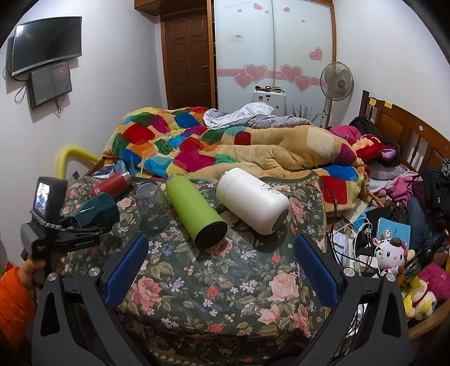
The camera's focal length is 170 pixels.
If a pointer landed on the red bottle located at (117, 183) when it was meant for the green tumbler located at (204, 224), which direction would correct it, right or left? Right.
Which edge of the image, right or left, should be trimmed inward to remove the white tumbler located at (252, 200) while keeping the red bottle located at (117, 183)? Right.
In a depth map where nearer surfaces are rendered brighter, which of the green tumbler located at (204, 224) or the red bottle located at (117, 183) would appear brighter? The green tumbler.
